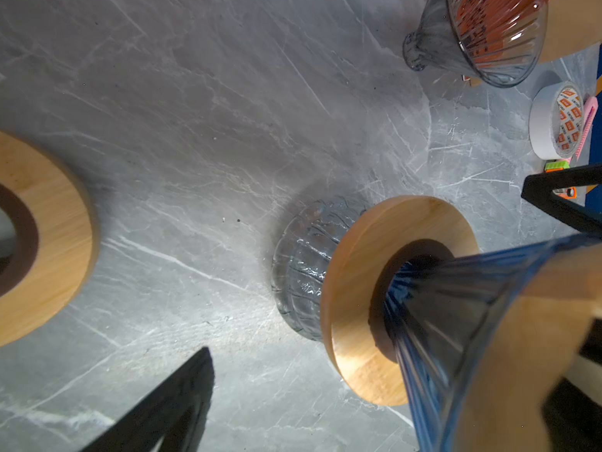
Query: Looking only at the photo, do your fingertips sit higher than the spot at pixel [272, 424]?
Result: Yes
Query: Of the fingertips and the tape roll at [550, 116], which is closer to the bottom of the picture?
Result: The fingertips
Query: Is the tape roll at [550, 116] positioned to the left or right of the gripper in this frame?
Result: Right
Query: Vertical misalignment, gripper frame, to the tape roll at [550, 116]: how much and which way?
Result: 0.045 metres up
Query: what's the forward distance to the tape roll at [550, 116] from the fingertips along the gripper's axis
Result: ~0.280 metres
